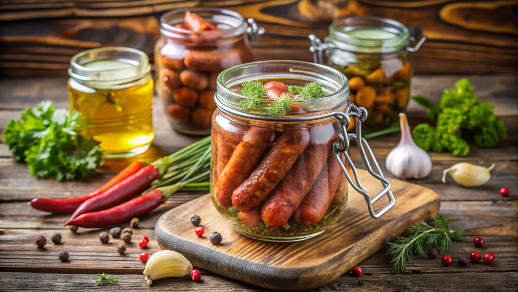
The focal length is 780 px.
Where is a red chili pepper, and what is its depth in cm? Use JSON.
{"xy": [125, 209], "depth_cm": 63.3}
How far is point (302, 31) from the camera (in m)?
0.954
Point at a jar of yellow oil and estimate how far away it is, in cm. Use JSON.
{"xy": [113, 98], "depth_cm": 72.1}
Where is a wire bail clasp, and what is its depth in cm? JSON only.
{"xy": [365, 156], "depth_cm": 57.1}
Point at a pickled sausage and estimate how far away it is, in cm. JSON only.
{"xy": [299, 178], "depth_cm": 54.9}
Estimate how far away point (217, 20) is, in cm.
81.0
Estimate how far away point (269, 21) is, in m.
0.947
